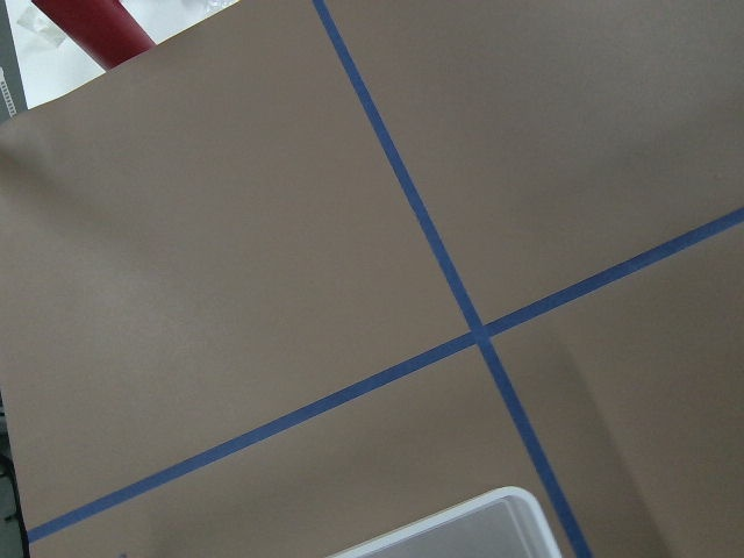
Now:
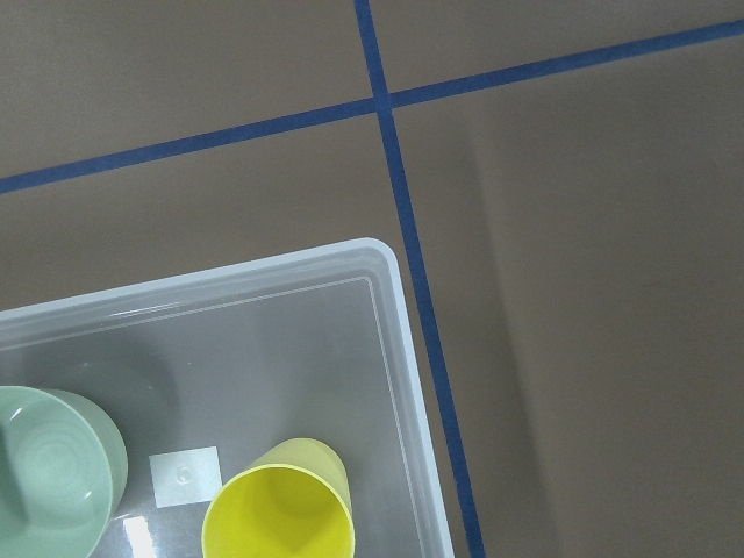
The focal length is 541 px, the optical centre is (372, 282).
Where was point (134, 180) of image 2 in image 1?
[282, 445]
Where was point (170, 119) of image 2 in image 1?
[304, 386]
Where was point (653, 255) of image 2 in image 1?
out of view
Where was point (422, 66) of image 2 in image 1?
[506, 296]
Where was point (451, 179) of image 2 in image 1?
[560, 389]
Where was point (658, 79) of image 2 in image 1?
[726, 259]
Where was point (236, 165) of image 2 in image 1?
[365, 415]
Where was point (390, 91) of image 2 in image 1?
[484, 323]
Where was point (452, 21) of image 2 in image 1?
[522, 254]
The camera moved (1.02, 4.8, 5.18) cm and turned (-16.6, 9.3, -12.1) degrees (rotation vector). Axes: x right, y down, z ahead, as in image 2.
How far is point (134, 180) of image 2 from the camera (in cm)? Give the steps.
Match in image 1: (282, 445)
Lens distortion: small
Corrected for the turn = (282, 445) rotated by (16.6, -9.3, 12.1) degrees = (177, 256)
Parallax in y = 256 - 180 = 76 px
Pixels from centre = 256 - 282 = -26 px
Depth = (focal length * move down - pixels from centre * move ahead) / parallax = (541 * 4.8 - (-26) * 5.18) / 76 = (2596.8 - (-134.68)) / 76 = 2731.48 / 76 = 35.9 cm
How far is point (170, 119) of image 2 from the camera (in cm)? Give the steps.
Match in image 1: (304, 386)
Lens distortion: small
Corrected for the turn = (304, 386) rotated by (16.6, -9.3, 12.1) degrees = (209, 203)
Parallax in y = 203 - 119 = 84 px
Pixels from centre = 203 - 282 = -79 px
Depth = (focal length * move down - pixels from centre * move ahead) / parallax = (541 * 4.8 - (-79) * 5.18) / 84 = (2596.8 - (-409.22)) / 84 = 3006.02 / 84 = 35.8 cm
